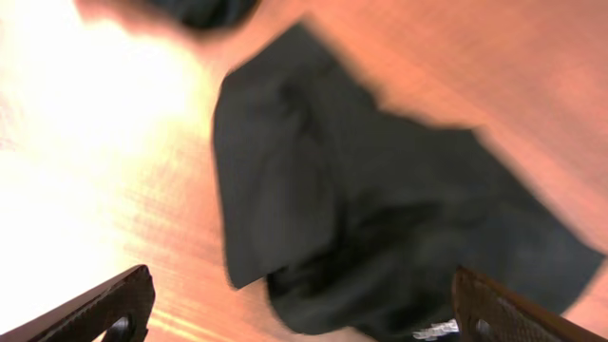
- Is your hand currently to the right of the small white logo at (x=440, y=329)?
- No
- Image question: is the small white logo at (x=440, y=329) up or down from the dark cloth at (x=372, y=200)?
- Down
- State whether the gripper appears to the left or right of the dark cloth at (x=372, y=200) in the photo.
- Left
- If the gripper moves 6.4 cm forward, will its fingertips undershoot the small white logo at (x=440, y=329)?
- Yes
